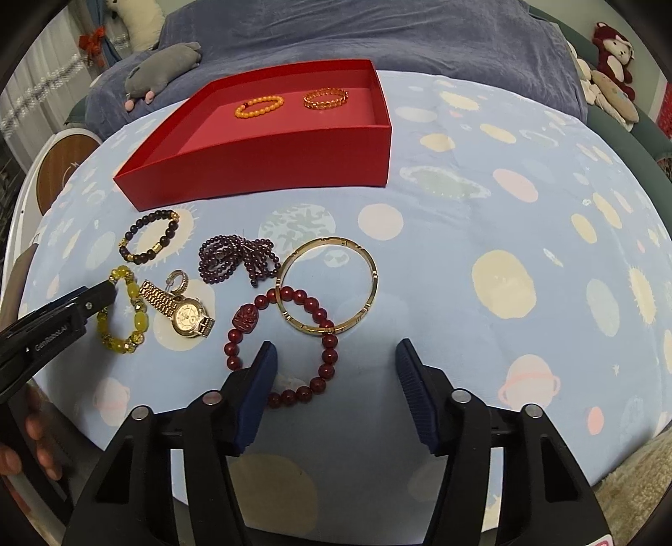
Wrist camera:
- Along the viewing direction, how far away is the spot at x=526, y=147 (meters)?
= 0.213
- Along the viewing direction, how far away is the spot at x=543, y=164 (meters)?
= 0.197
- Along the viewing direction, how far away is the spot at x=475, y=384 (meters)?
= 0.109
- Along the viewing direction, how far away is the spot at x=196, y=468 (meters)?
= 0.046
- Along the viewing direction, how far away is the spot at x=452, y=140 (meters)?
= 0.213
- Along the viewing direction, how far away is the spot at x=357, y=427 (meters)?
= 0.106
